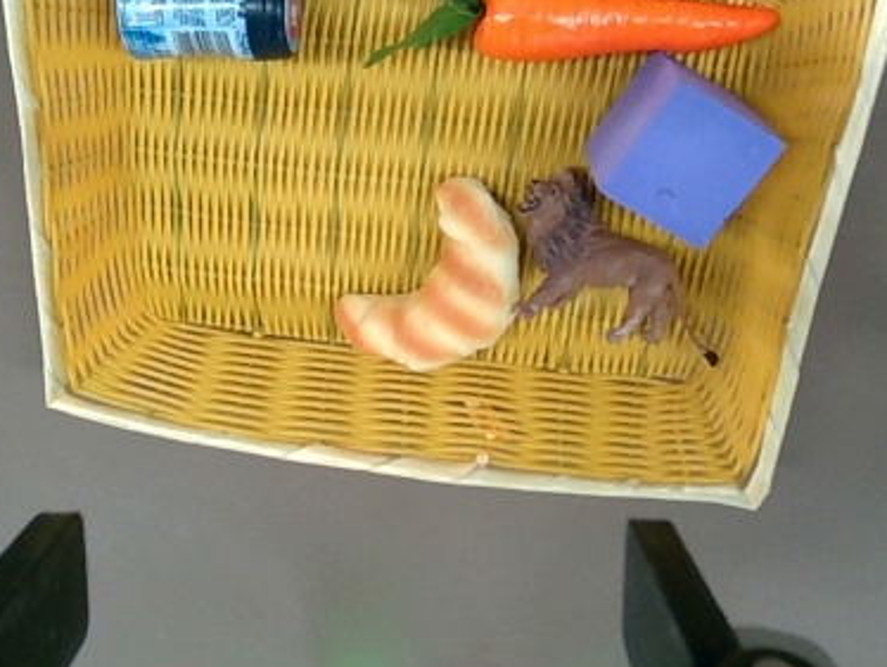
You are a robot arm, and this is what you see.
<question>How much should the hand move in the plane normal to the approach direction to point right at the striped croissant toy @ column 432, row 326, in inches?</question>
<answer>Move 0.7 in right and 1.6 in down.</answer>
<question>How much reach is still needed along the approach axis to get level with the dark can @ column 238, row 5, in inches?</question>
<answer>About 10.4 in, forward only.</answer>
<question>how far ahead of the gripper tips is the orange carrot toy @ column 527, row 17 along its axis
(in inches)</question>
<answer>Approximately 10.6 in.</answer>
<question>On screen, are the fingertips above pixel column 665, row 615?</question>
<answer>Yes.</answer>
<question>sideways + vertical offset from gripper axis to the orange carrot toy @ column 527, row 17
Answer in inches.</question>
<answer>You'd move 2.4 in right and 4.5 in up.</answer>
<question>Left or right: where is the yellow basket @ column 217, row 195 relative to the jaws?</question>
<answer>Going by the photo, left.</answer>
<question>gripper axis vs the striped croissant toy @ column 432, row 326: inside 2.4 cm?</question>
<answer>no</answer>
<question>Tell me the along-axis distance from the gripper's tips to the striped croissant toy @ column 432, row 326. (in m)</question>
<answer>Something like 0.320 m.</answer>
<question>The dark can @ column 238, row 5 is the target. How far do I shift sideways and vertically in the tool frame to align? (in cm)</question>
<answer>Move 7.1 cm left and 12.0 cm up.</answer>
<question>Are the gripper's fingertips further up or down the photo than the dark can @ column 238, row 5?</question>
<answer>In the photo, the gripper's fingertips appear further down.</answer>
